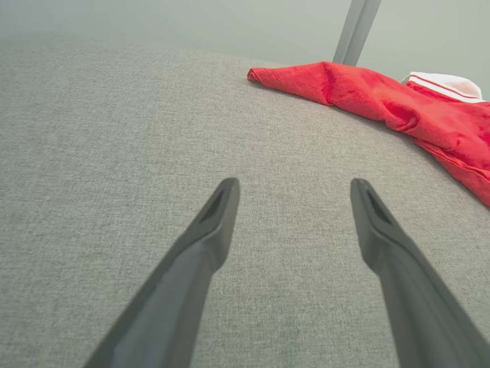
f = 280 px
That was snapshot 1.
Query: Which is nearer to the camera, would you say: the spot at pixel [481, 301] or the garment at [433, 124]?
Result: The spot at pixel [481, 301] is the nearer one.
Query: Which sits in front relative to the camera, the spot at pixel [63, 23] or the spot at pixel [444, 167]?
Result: Should be the spot at pixel [444, 167].
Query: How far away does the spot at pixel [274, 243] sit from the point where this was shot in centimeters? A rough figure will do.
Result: The camera is 19 cm from the spot at pixel [274, 243].
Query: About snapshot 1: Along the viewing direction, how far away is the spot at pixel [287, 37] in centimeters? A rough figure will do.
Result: Its depth is about 67 cm.
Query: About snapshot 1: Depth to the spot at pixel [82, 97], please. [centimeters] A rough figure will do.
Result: 27 cm or so.
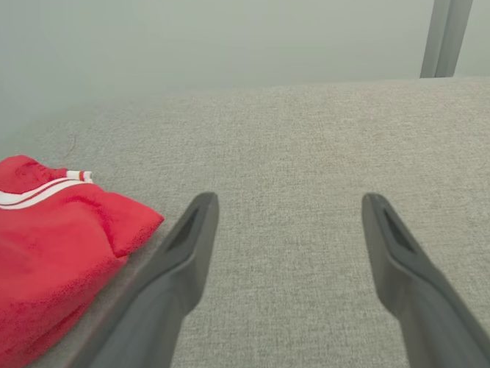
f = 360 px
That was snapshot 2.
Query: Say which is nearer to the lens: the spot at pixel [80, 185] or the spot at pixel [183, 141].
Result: The spot at pixel [80, 185] is closer.
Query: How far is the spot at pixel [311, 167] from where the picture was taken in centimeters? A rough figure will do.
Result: About 27 cm from the camera.
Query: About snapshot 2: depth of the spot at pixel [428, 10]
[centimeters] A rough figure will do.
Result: It's roughly 61 cm from the lens.
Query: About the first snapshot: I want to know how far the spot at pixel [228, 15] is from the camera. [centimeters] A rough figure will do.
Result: Somewhere near 64 cm.
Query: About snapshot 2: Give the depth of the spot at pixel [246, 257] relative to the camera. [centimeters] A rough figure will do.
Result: Around 21 cm.
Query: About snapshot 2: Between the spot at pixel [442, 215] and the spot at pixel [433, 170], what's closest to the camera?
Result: That would be the spot at pixel [442, 215].
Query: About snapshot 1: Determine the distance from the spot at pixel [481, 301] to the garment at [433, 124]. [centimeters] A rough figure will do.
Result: Straight line: 17 cm.
